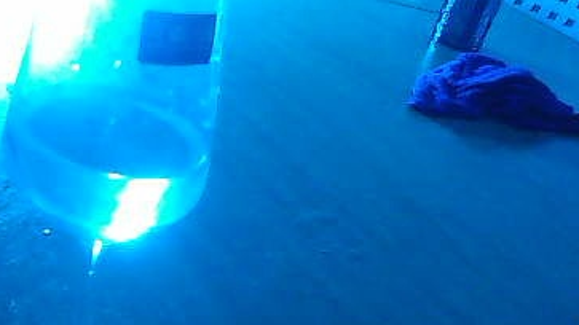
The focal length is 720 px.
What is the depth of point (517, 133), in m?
0.775
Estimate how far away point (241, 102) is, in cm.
70.5
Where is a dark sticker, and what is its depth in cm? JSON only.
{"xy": [176, 39], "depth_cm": 22.0}
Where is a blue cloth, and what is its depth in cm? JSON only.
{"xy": [474, 86], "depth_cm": 79.1}
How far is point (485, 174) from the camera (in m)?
0.672
